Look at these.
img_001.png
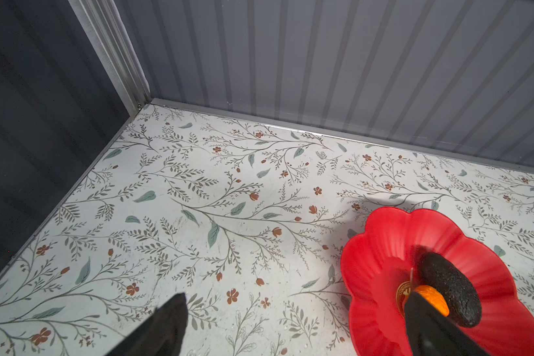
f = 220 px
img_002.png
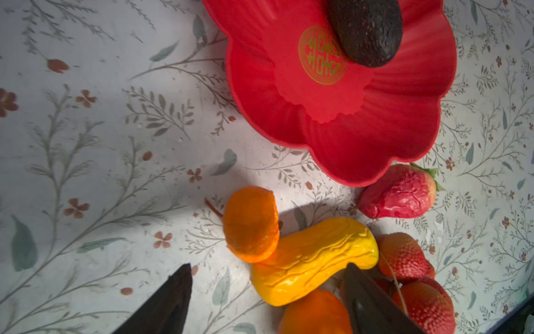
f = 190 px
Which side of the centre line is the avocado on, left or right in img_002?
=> right
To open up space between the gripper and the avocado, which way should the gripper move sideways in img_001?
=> left
